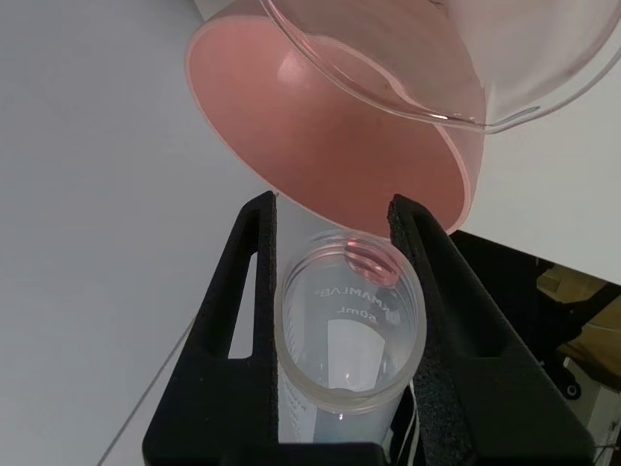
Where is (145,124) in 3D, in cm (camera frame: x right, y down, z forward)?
(-10.7, -7.1, 30.9)

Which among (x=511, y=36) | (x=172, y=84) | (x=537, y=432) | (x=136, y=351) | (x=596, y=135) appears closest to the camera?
(x=537, y=432)

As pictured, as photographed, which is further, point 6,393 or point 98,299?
point 98,299

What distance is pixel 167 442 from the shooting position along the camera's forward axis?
66 mm

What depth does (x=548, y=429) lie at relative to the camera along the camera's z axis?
66 mm

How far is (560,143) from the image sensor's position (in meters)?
0.259

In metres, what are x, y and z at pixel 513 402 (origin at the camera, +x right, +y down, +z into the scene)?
(0.029, 0.024, 0.070)

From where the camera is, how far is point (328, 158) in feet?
0.974

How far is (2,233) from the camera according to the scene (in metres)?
0.253

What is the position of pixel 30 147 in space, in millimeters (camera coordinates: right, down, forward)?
(-150, -46, 251)

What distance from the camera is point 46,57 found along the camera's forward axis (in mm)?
242

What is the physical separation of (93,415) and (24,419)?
0.057m

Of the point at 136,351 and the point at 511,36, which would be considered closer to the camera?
the point at 511,36

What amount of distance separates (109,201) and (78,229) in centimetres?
2.6

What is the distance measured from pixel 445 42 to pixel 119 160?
209 millimetres

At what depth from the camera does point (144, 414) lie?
403 millimetres

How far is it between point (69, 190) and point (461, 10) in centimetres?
23.2

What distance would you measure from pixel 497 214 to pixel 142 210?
0.817ft

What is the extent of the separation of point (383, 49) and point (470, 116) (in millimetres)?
51

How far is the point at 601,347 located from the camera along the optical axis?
2010mm

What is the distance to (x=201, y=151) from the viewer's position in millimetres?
358

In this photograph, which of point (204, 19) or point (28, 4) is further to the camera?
point (204, 19)

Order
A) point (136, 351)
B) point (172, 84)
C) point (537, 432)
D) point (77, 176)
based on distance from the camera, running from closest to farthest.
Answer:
point (537, 432) < point (77, 176) < point (172, 84) < point (136, 351)
